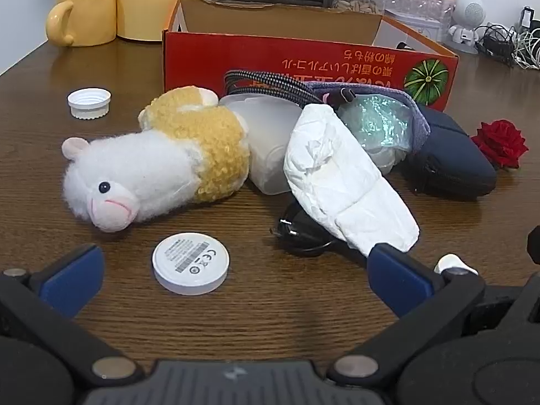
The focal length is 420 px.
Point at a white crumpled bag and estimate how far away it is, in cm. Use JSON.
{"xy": [345, 179], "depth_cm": 24.6}
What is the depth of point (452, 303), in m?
0.08
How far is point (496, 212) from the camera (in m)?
0.28
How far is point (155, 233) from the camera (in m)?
0.24
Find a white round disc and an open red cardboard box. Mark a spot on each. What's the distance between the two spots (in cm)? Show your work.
White round disc: at (190, 264), depth ≈ 20.8 cm
Open red cardboard box: at (311, 62), depth ≈ 40.5 cm
Offset in the image plane ≈ 17.5 cm
Depth offset = 40.5 − 20.8 = 19.7 cm
Total distance = √(offset in the image plane² + depth offset²) = √(17.5² + 19.7²) = 26.4 cm
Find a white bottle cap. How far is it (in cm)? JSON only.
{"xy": [88, 103], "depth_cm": 35.8}
